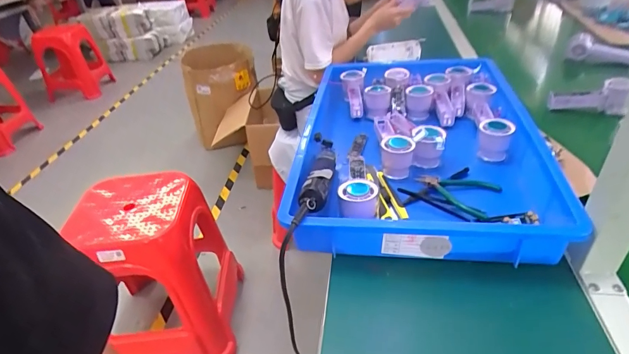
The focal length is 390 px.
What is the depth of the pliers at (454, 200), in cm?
59.2
